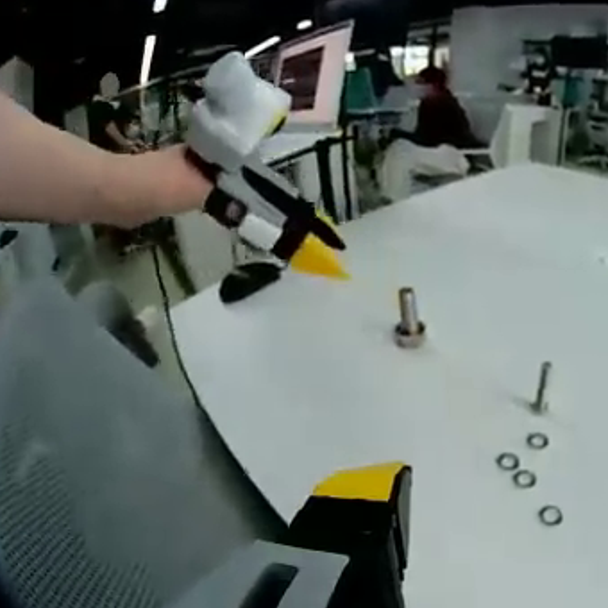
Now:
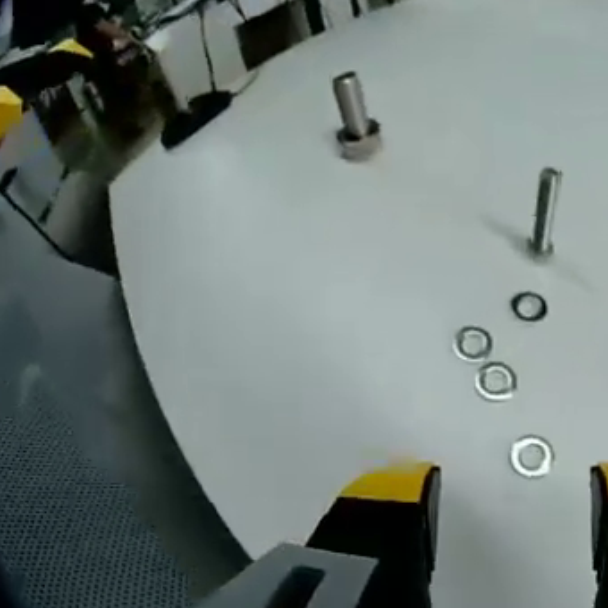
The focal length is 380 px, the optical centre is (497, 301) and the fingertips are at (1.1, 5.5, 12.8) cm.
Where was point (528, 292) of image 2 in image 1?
[537, 432]
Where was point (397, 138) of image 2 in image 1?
[437, 330]
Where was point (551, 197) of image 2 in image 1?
[548, 378]
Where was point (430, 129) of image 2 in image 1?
[457, 329]
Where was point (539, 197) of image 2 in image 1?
[541, 379]
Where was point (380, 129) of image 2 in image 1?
[425, 328]
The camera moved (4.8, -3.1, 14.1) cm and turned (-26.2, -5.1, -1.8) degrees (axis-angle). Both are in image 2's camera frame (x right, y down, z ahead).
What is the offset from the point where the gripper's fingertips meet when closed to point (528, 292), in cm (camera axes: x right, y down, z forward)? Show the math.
In image 1: (537, 432)
Lens distortion: small
Without the rotation = (537, 432) rotated by (26.2, 5.1, 1.8) degrees = (568, 255)
Shift in x = 568 − 528 = 40 px
Pixels from centre = 568 − 497 = 71 px
Depth = (focal length × move right − pixels from centre × move ahead) / shift = (380 × 4.8 − 71 × 14.1) / 40 = (1824 − 1001.1) / 40 = 822.9 / 40 = 20.6 cm
Right of the camera = (x − centre x) × depth / focal length = (528 − 497) × 20.6 / 380 = 1.7 cm
Down from the camera = (y − centre y) × depth / focal length = (292 − 301) × 20.6 / 380 = -0.5 cm
Offset = (right, down, depth) − fingertips = (1.7, -0.5, 20.6) − (1.1, 5.5, 12.8) = (0.6, -6.0, 7.8) cm
Would closing now pinch that exact spot? no
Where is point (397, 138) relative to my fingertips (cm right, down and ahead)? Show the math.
In image 1: (437, 330)
Lens distortion: too large to triangulate
Depth by eye ≈ 27.6 cm
Right of the camera ≈ -8.0 cm
Down from the camera ≈ -13.1 cm
Offset = (right, down, depth) − fingertips = (-8.0, -13.1, 27.6) − (1.1, 5.5, 12.8) = (-9.1, -18.6, 14.8) cm
Would closing now pinch that exact spot? no
